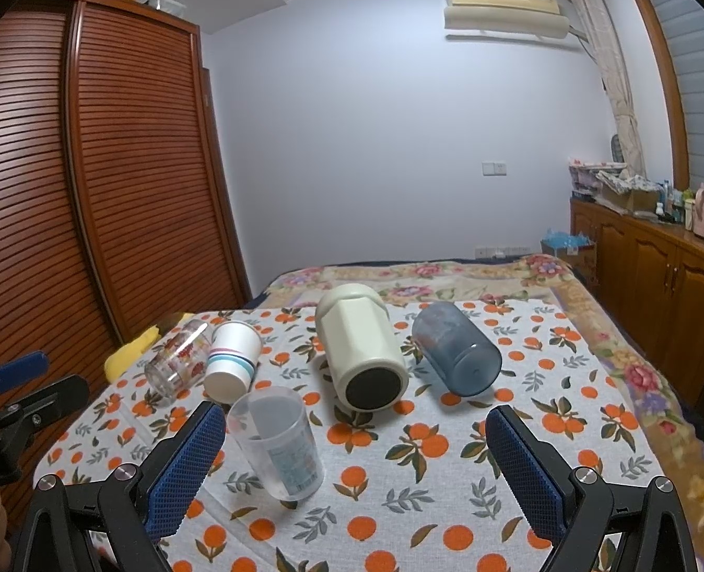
Is the distance from the camera to pixel <528, 530> greater than the distance to pixel <270, 142>? Yes or no? Answer: No
Estimate the camera's range to pixel <512, 318>. In meters, please. Answer: 0.42 metres
which of pixel <237, 281> and pixel <244, 195> does the camera see from farther away Answer: Pixel <244, 195>
Between pixel <241, 240> and pixel <128, 370>, which is nearer the lens? Answer: Pixel <128, 370>
How far apart are pixel <241, 240> and pixel <528, 530> in real space, point to point? In meters, please. Answer: 2.62 metres
